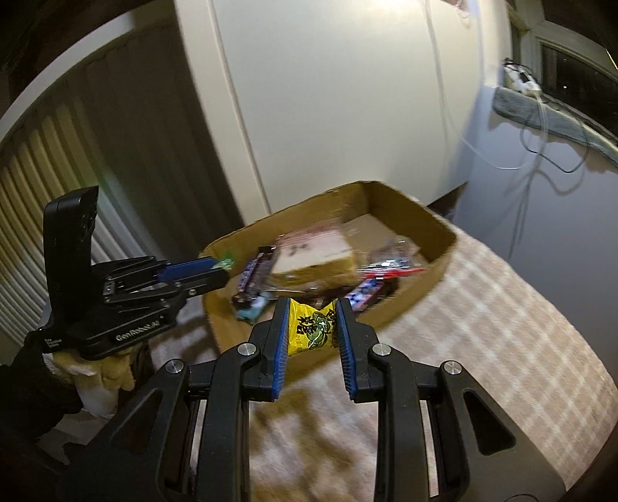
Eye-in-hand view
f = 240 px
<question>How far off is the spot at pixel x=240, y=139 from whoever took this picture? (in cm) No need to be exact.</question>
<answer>The depth is 26 centimetres.</answer>
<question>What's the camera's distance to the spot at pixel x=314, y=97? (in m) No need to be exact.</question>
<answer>I'd estimate 0.27 metres.</answer>
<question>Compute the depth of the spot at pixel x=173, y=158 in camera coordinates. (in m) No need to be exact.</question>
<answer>About 0.33 metres from the camera.</answer>
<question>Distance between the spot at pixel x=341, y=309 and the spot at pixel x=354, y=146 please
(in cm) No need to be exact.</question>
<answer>Estimated: 31 centimetres.</answer>
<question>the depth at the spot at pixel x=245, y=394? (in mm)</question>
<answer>61 millimetres or so.</answer>
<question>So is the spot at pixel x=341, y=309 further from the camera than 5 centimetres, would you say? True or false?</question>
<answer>True.</answer>
